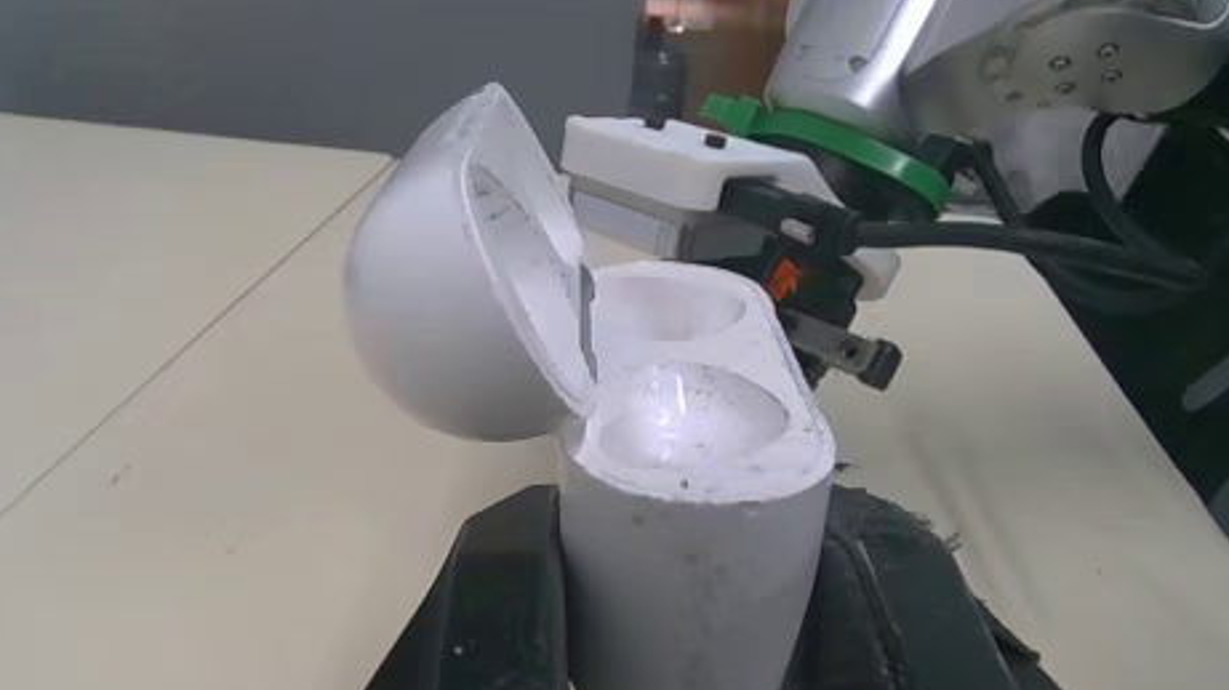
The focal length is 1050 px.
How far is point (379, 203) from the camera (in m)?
0.08
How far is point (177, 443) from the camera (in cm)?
35.4
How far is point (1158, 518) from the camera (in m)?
0.36
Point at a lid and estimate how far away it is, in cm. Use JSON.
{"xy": [467, 278], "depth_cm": 7.3}
